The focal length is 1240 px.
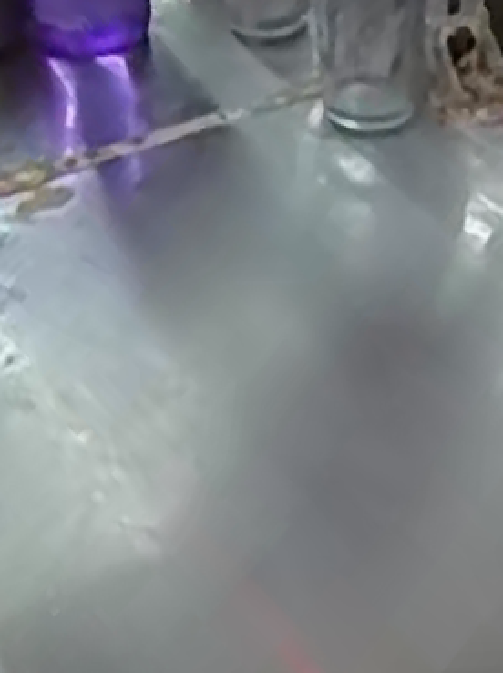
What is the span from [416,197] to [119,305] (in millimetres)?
233

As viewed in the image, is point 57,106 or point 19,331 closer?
point 19,331

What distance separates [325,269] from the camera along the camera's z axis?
2.347ft

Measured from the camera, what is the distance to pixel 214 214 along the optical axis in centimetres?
70.8

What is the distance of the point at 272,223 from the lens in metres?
0.71

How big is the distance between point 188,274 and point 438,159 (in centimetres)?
15.8

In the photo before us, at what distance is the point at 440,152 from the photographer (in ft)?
2.20

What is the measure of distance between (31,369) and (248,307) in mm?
244

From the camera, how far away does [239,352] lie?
0.75 meters

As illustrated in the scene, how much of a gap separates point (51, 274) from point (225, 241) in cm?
18.0

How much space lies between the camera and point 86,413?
1.591ft

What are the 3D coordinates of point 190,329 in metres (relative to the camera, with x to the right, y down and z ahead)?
(-0.036, -0.005, 0.738)

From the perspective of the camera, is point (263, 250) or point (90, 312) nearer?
point (90, 312)

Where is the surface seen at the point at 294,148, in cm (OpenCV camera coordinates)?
(2.4, -10.5, 69.0)

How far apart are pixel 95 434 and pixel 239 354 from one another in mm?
280

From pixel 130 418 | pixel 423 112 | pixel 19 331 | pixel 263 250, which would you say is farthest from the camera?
pixel 263 250

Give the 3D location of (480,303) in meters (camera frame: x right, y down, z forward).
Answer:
(0.139, -0.021, 0.762)

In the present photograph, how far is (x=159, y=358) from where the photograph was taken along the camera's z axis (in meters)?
0.50

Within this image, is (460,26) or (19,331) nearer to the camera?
(19,331)

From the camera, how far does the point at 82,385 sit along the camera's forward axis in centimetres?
49.4

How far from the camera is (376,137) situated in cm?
65.6

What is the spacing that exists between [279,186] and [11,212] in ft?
0.56

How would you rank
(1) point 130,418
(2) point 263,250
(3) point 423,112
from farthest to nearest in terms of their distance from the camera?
(2) point 263,250
(3) point 423,112
(1) point 130,418
